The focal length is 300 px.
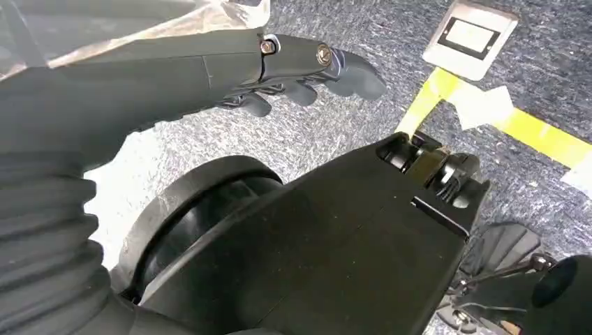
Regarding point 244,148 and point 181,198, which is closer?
point 181,198

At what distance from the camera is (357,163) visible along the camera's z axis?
182 mm

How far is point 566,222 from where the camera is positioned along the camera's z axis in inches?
15.62

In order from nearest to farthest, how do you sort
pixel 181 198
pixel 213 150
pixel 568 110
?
pixel 181 198 → pixel 568 110 → pixel 213 150

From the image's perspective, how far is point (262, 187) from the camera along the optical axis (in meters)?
0.172

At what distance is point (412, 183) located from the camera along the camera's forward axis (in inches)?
7.07

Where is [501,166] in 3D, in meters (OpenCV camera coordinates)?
(0.294, -0.004, 0.435)

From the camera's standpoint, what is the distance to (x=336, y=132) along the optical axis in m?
0.582

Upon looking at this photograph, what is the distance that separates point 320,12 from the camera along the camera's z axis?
0.587 metres

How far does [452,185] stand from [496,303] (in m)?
0.159

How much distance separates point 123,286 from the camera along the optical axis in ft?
0.482

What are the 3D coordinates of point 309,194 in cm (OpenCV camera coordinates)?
(0.4, 1.3, 15.3)

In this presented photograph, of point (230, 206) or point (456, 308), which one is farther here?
point (456, 308)

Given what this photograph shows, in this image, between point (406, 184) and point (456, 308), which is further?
point (456, 308)

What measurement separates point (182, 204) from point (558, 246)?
1.597 ft

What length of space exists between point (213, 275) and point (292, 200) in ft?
0.167

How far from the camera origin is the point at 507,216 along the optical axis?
16.94 inches

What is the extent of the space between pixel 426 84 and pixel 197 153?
0.599m

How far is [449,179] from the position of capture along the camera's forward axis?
0.638 feet

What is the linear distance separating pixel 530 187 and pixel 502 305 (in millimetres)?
236

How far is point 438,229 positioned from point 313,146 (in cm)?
46.8

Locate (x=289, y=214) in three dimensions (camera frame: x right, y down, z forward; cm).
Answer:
(-0.5, 2.1, 14.1)

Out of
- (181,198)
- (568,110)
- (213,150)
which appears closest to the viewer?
(181,198)
